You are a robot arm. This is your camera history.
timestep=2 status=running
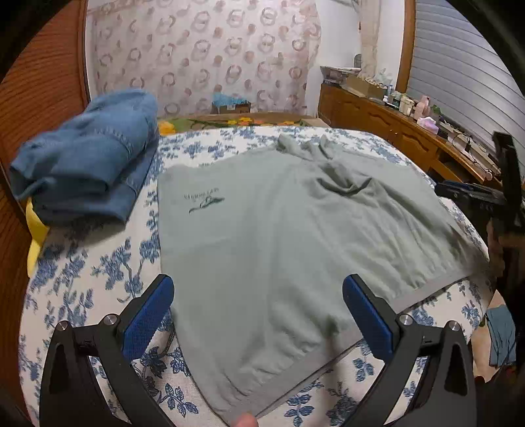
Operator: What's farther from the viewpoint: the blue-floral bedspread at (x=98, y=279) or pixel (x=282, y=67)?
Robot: Pixel (x=282, y=67)
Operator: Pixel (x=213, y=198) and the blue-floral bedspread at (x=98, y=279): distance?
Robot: About 13.9 cm
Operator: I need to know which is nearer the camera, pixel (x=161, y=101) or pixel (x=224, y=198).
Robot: Pixel (x=224, y=198)
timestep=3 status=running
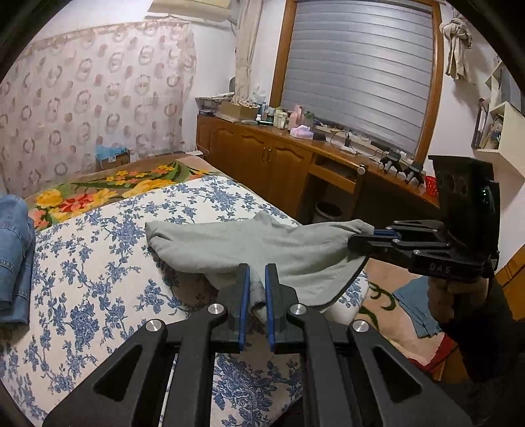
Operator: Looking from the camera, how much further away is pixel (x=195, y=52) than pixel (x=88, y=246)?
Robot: About 123.0 cm
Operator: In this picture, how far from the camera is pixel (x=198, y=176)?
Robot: About 117.6 cm
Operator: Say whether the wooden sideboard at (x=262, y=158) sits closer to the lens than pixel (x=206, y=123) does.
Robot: Yes
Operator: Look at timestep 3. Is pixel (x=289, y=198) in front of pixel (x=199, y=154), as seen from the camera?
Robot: Yes
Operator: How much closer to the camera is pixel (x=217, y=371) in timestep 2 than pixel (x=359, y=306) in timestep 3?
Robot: 16.7 cm
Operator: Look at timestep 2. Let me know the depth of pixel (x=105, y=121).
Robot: About 14.8 cm
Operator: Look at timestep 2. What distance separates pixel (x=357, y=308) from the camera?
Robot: About 8.7 cm
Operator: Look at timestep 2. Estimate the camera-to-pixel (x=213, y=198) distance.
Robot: About 20.6 cm
